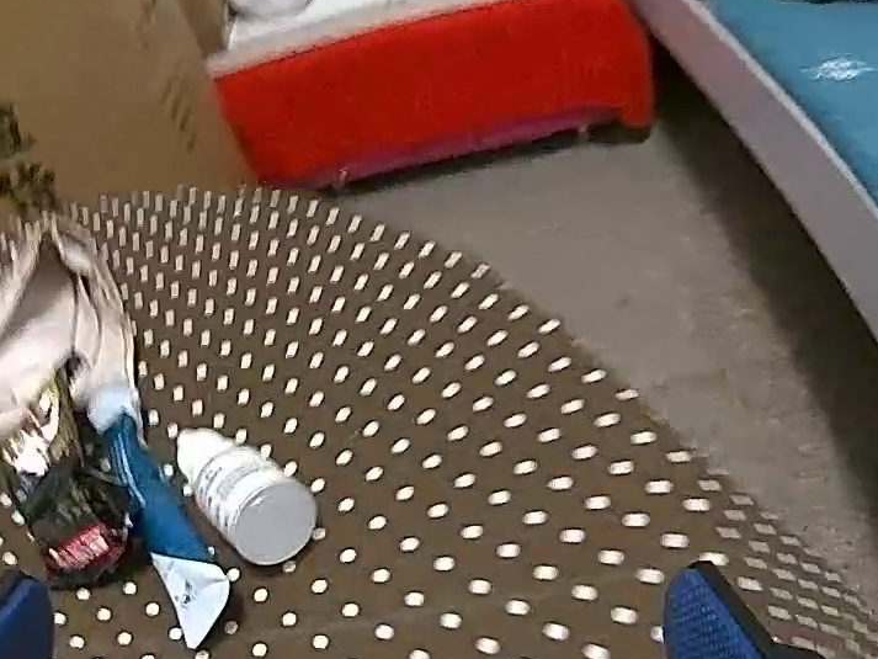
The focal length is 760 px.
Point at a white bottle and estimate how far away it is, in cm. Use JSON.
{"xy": [251, 494], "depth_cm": 19.5}
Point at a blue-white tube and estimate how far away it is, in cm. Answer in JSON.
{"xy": [165, 525], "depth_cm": 21.0}
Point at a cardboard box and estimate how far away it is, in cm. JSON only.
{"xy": [36, 57], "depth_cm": 86.7}
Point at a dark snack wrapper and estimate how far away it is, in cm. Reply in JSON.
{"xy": [79, 519], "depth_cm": 21.9}
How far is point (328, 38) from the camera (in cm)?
127.8
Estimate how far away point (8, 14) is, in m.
0.813
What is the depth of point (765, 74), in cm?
82.0
